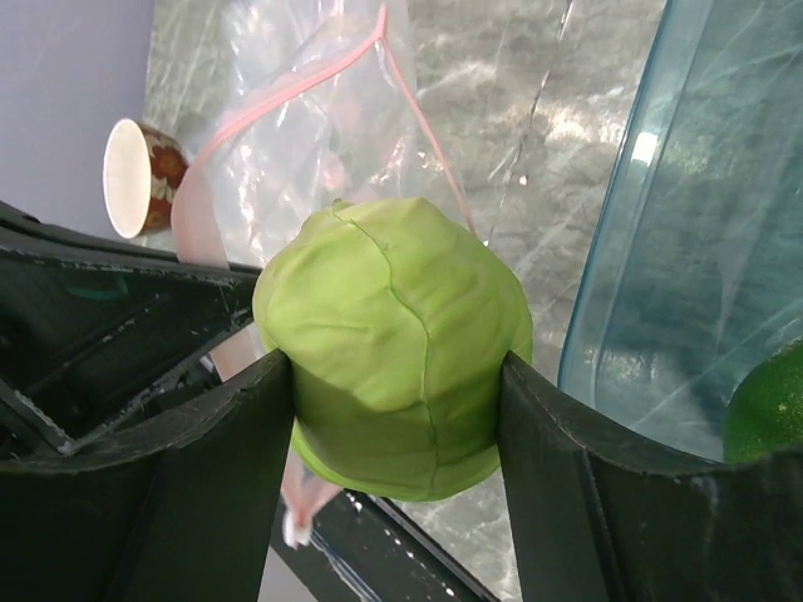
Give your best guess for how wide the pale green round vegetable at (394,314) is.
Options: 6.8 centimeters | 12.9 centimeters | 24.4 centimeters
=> 6.8 centimeters
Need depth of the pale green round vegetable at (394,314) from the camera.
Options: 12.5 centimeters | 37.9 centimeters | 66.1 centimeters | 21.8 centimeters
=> 12.5 centimeters
